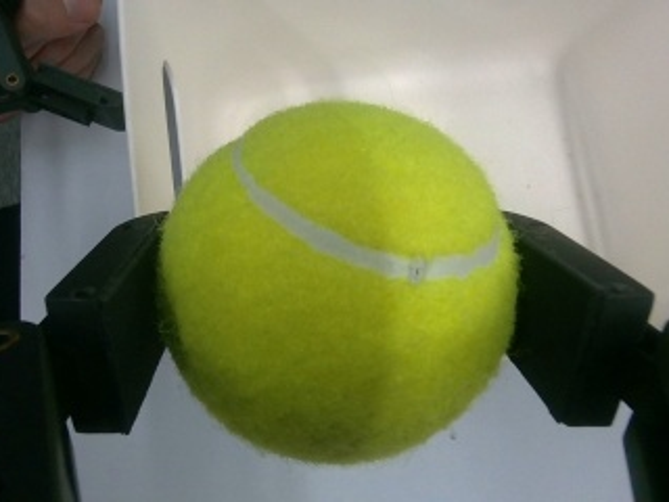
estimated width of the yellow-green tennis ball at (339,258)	6.3 centimeters
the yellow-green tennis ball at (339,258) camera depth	6.6 centimeters
